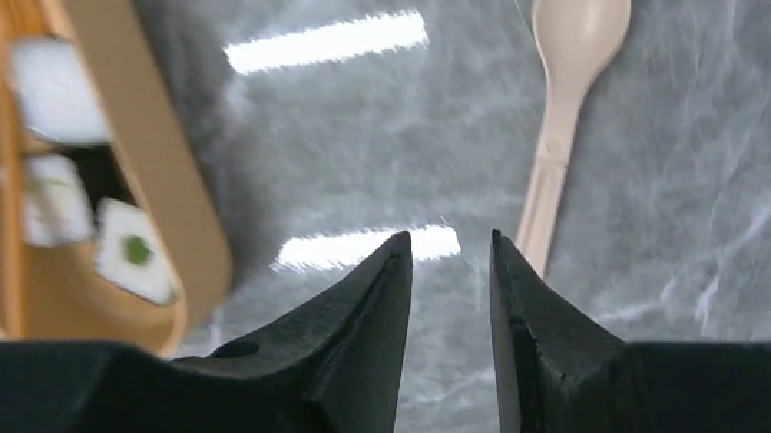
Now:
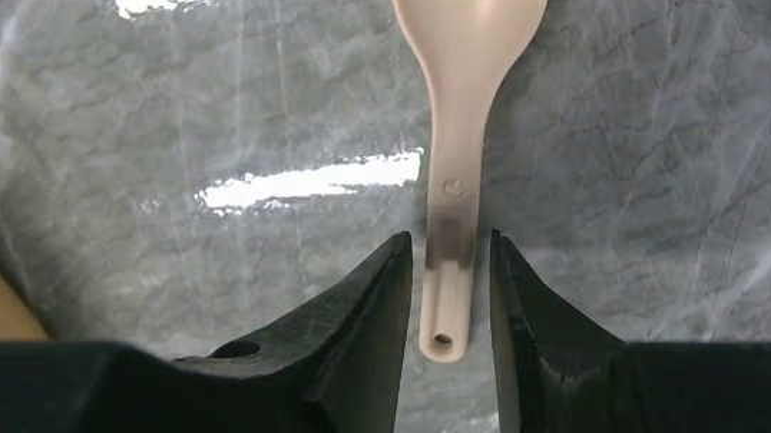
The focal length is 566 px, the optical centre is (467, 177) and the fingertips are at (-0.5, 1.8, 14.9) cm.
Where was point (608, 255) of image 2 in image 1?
[650, 210]
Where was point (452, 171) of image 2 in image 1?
[554, 136]
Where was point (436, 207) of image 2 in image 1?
[540, 161]
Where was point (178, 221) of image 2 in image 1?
[350, 169]
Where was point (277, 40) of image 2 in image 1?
[448, 48]
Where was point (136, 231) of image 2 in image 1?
[318, 175]
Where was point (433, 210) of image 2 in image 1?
[538, 163]
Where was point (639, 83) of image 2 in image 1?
[677, 90]
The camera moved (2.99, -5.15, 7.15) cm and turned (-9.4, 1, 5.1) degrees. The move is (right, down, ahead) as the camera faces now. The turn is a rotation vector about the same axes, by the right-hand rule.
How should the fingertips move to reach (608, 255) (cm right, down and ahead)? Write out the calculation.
Same point in image 1: (650, 210)
Lens distortion: small
Without the rotation = (650, 210) rotated by (9.4, -1, -5.1) degrees = (638, 101)
Parallax in y = 101 − 255 = -154 px
Pixels from centre = 101 − 177 = -76 px
Depth = (focal length × move down − pixels from centre × move ahead) ÷ parallax = (566 × (-5.15) − (-76) × 7.15) ÷ (-154) = (-2914.9 − (-543.4)) ÷ (-154) = -2371.5 ÷ (-154) = 15.4 cm
Right of the camera = (x − centre x) × depth ÷ focal length = (608 − 467) × 15.4 ÷ 566 = 3.8 cm
Down from the camera = (y − centre y) × depth ÷ focal length = (255 − 177) × 15.4 ÷ 566 = 2.1 cm
Offset = (right, down, depth) − fingertips = (3.8, 2.1, 15.4) − (-0.5, 1.8, 14.9) = (4.3, 0.3, 0.5) cm
Would closing now pinch that exact spot? maybe
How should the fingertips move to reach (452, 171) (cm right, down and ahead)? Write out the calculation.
Same point in image 1: (554, 136)
Lens distortion: small
Without the rotation = (554, 136) rotated by (9.4, -1, -5.1) degrees = (538, 34)
Parallax in y = 34 − 171 = -137 px
Pixels from centre = 34 − 177 = -143 px
Depth = (focal length × move down − pixels from centre × move ahead) ÷ parallax = (566 × (-5.15) − (-143) × 7.15) ÷ (-137) = (-2914.9 − (-1022.45)) ÷ (-137) = -1892.45 ÷ (-137) = 13.8 cm
Right of the camera = (x − centre x) × depth ÷ focal length = (452 − 467) × 13.8 ÷ 566 = -0.4 cm
Down from the camera = (y − centre y) × depth ÷ focal length = (171 − 177) × 13.8 ÷ 566 = -0.1 cm
Offset = (right, down, depth) − fingertips = (-0.4, -0.1, 13.8) − (-0.5, 1.8, 14.9) = (0.1, -1.9, -1.1) cm
Would closing now pinch that exact spot? no
